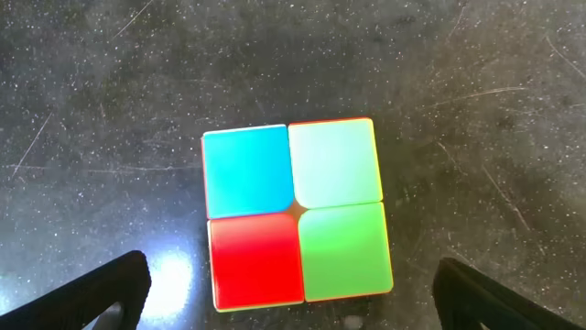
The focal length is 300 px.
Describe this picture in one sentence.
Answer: A puzzle cube with four coloured squares on its top face sits on a dark, speckled, scratched surface, with two black gripper tips at the lower edges.
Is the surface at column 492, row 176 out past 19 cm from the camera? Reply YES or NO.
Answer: NO
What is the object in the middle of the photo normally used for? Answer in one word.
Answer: Puzzling
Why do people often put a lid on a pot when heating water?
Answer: A lid keeps heat in, so the water boils sooner.
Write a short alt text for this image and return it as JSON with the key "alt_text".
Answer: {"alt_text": "Top view of a small puzzle cube on a dark speckled surface between two black gripper tips"}
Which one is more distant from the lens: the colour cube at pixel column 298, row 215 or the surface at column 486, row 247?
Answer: the surface at column 486, row 247
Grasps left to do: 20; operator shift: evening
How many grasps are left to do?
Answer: 20 grasps
